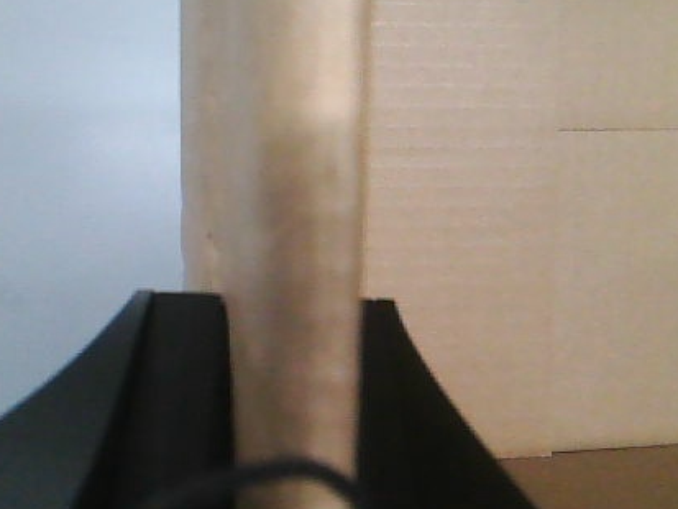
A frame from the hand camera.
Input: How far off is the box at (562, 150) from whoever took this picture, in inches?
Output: 13.0 inches.
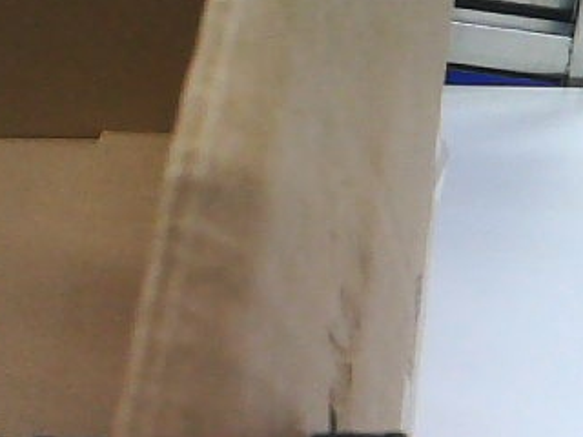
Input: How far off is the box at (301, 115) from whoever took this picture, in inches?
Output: 3.8 inches.
